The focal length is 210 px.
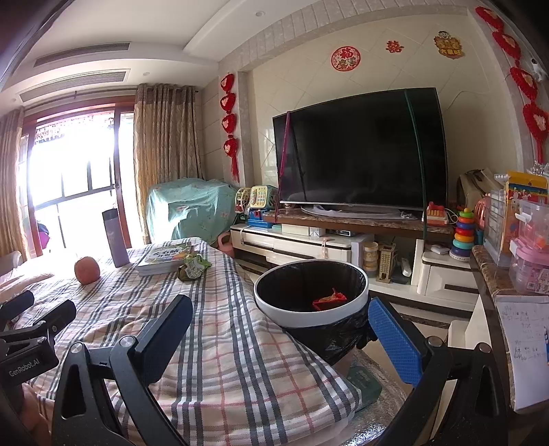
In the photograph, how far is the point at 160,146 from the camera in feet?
6.84

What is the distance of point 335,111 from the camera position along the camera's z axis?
1.15m

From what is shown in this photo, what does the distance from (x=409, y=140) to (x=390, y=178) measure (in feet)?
0.84

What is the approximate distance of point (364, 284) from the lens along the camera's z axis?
331 mm

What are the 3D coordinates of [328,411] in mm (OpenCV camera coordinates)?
(45, 161, 139)

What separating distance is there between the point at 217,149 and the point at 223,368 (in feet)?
8.38

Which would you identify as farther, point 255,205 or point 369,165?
point 255,205

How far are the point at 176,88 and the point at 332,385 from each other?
3.09 m

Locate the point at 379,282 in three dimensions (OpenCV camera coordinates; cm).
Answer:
(55.6, 25.9, 104.9)

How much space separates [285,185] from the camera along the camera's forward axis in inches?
62.58

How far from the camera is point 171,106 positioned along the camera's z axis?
2035mm

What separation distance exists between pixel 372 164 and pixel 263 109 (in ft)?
4.09

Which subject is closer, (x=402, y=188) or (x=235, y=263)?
(x=235, y=263)

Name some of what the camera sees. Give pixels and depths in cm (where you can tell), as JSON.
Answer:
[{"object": "white trash bin", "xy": [311, 314], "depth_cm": 26.2}, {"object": "side counter", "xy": [494, 274]}, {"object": "TV", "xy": [360, 151], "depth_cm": 112.9}]

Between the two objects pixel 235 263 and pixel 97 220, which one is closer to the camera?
pixel 235 263

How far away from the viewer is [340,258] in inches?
45.44

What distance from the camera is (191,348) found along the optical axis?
0.24 meters

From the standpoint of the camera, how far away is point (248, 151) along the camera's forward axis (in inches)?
77.63
